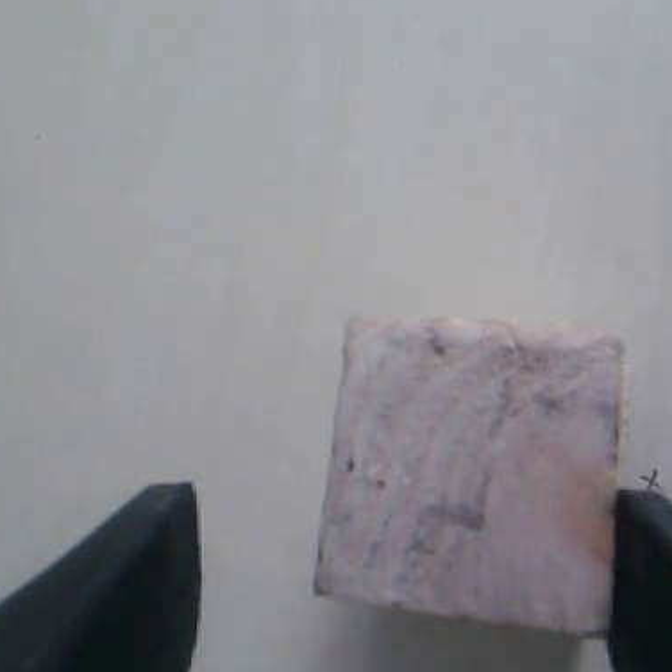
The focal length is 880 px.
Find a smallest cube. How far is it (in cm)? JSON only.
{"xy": [474, 474], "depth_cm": 12.0}
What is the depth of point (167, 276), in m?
0.380
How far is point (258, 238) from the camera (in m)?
0.379
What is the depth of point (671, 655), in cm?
9.6
